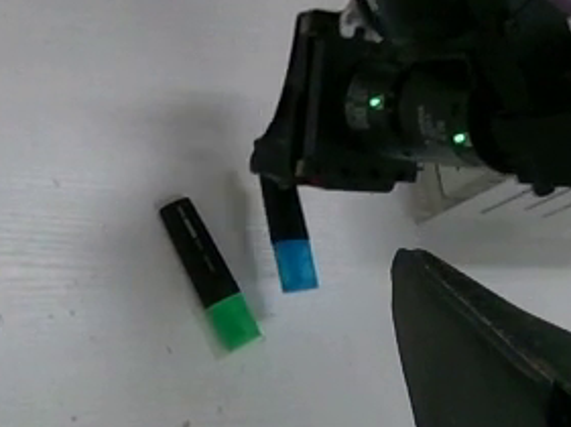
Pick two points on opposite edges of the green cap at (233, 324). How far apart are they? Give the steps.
Physical size ~ 3.2 cm
Edges: (221, 300), (243, 343)
Size in pixels = sqrt((243 - 221)**2 + (343 - 300)**2) = 48 px
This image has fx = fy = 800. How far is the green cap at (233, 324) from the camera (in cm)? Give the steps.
Distance = focal length * physical size / size in pixels = 800 * 3.2 / 48 = 53.3 cm
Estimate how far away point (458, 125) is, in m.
0.35
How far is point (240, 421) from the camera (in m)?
0.51
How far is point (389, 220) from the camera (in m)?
0.61
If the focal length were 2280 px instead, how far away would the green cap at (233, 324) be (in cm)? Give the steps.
Distance = focal length * physical size / size in pixels = 2280 * 3.2 / 48 = 152.0 cm
